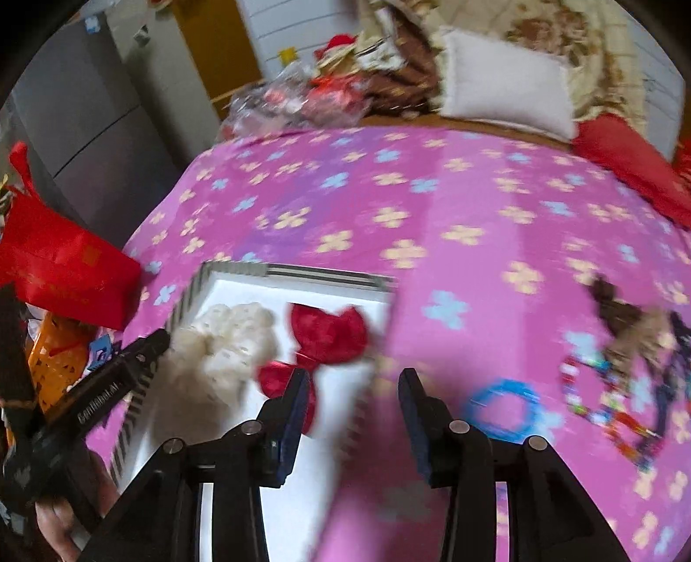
At what distance from the camera does the spot at x=452, y=455 appear? No need to be exact. Spell it out.
=> six centimetres
Quick sanity check: the spot at x=396, y=528 more than 7 centimetres out from the camera?
=> yes
Could you tell me how far apart the spot at x=332, y=475 and the spot at x=508, y=252 really are? No need to be exact. Spell it out.
=> twenty-seven centimetres
what depth is the spot at x=149, y=382 at
No need to be exact. Spell it out.
=> twenty-two centimetres
distance camera the spot at x=271, y=372
No need to be exact. Spell it out.
=> twenty centimetres
depth of the spot at x=508, y=252
No need to be exact. Spell it out.
=> twenty-five centimetres
